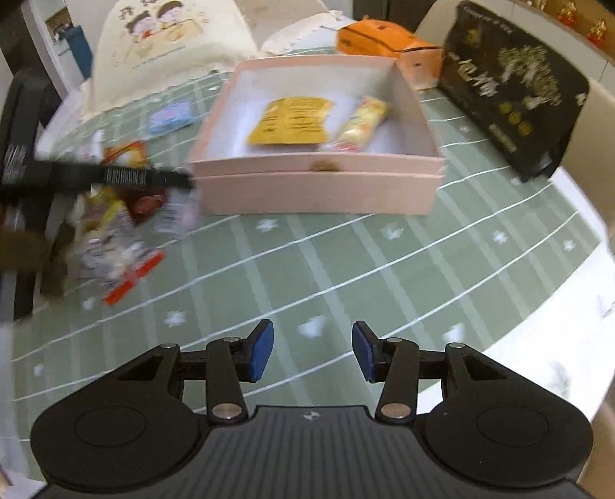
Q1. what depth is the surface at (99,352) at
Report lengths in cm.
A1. Approximately 19.0 cm.

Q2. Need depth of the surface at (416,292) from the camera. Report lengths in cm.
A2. Approximately 20.7 cm.

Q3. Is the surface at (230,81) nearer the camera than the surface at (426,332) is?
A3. No.

